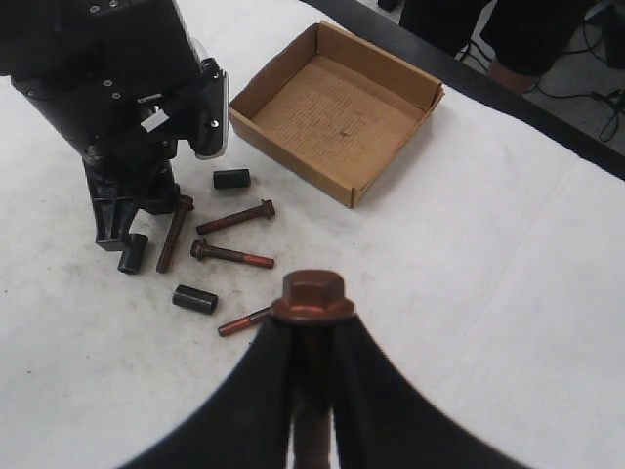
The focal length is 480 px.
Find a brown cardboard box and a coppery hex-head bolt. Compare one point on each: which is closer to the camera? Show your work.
Brown cardboard box: at (333, 107), depth ≈ 51.4 cm
Coppery hex-head bolt: at (202, 249), depth ≈ 43.3 cm
Depths: 43.3 < 51.4
Closer to the camera: coppery hex-head bolt
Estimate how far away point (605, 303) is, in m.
0.418
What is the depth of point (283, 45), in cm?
55.5
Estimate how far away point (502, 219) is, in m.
0.455
